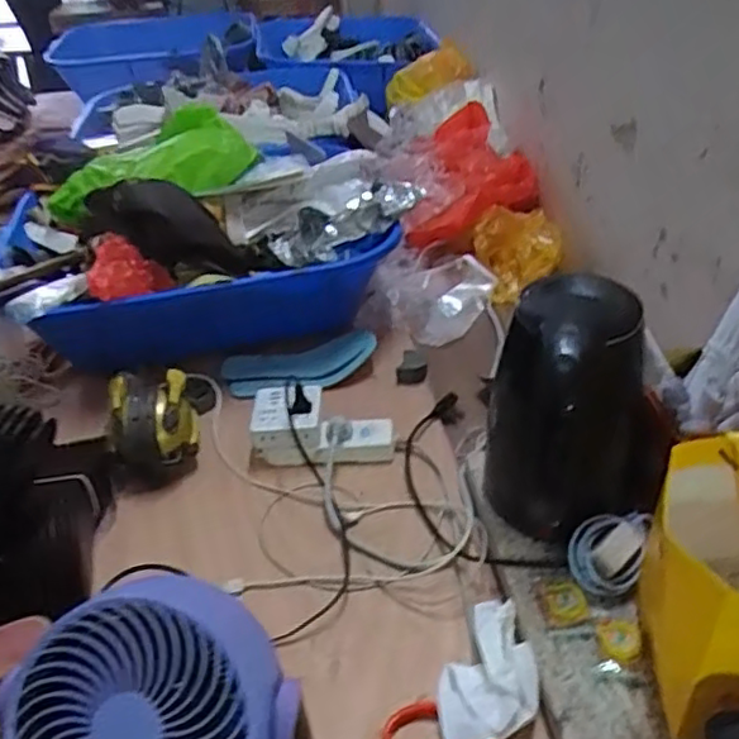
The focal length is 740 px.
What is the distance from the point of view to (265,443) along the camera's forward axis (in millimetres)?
914

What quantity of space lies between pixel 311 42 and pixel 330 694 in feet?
6.57

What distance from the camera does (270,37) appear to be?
225.6cm

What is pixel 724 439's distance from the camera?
1.951 feet

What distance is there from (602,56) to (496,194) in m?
0.31

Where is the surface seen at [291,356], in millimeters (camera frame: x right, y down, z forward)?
(-117, -20, 1106)

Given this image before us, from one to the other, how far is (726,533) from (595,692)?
0.589 feet

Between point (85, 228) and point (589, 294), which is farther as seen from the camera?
point (85, 228)

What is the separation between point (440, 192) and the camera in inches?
52.98

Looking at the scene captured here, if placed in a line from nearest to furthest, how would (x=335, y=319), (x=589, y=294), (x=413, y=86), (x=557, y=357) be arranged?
(x=557, y=357) < (x=589, y=294) < (x=335, y=319) < (x=413, y=86)

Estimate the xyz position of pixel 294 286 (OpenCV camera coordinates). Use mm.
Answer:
(-103, -114, 1009)

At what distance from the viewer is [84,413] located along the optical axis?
1106mm

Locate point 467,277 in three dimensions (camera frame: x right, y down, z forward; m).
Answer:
(0.170, -0.159, 1.274)

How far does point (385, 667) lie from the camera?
2.284 ft

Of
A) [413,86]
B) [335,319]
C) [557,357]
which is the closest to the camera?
[557,357]

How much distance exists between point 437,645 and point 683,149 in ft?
2.09

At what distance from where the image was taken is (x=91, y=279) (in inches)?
36.05

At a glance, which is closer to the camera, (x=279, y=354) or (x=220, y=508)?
(x=220, y=508)

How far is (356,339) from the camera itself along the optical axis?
1.08 meters

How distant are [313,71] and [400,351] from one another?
43.93 inches

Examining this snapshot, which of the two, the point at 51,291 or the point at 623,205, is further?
the point at 623,205

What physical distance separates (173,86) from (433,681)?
1.34 meters

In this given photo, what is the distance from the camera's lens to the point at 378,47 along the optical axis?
2105 mm
